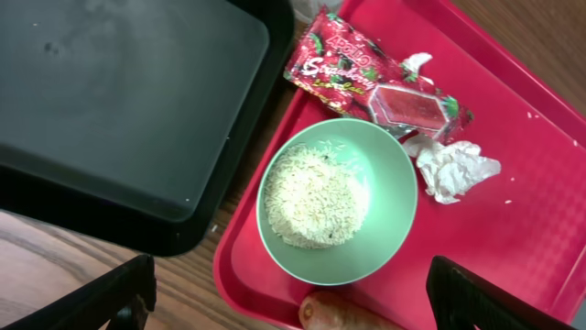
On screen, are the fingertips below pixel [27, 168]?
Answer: yes
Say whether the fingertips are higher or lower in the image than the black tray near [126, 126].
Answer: lower
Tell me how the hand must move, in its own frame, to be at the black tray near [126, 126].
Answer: left by 4.6 in, up by 0.2 in and forward by 4.9 in
